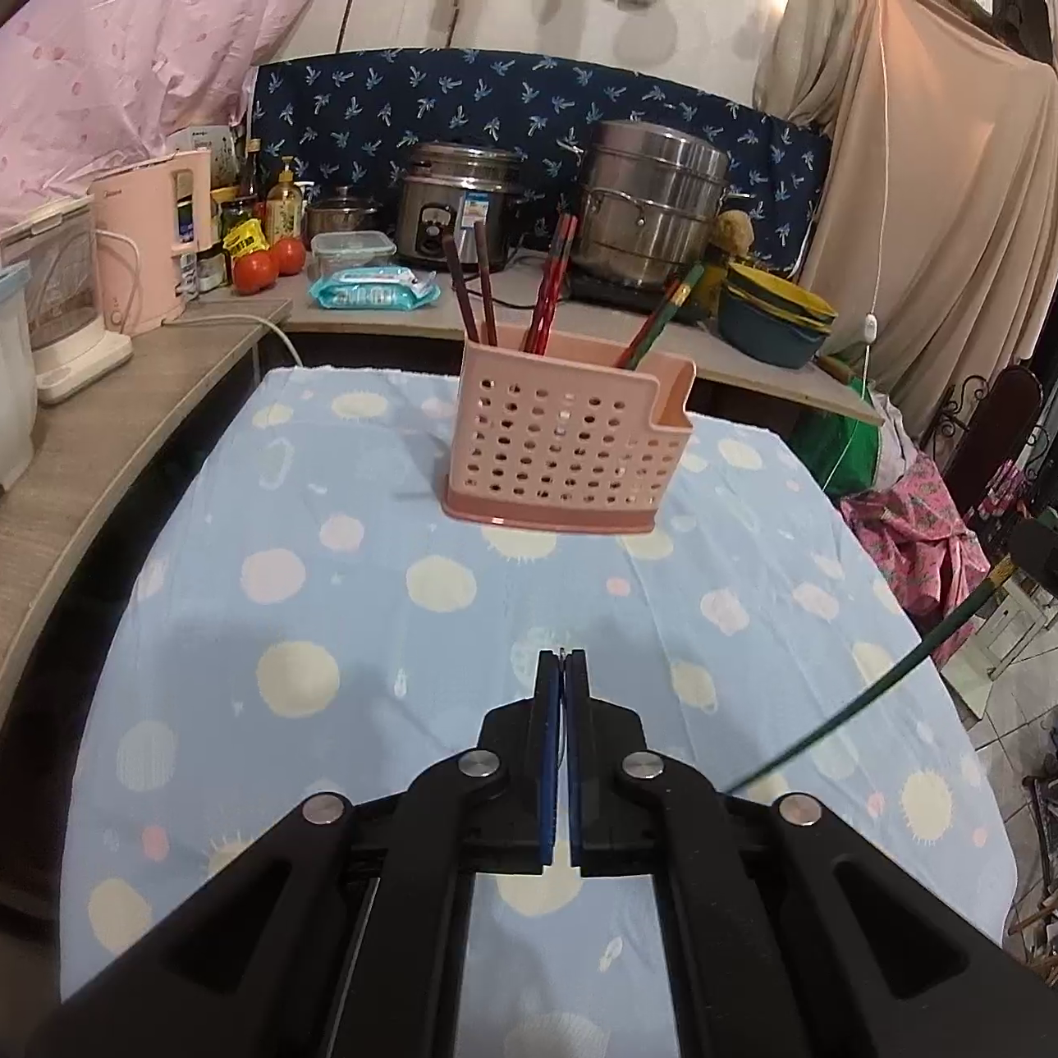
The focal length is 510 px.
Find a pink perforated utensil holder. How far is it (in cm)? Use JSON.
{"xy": [563, 442], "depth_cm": 36.5}
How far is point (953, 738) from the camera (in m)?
0.33
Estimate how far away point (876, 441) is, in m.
0.97
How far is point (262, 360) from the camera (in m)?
0.59
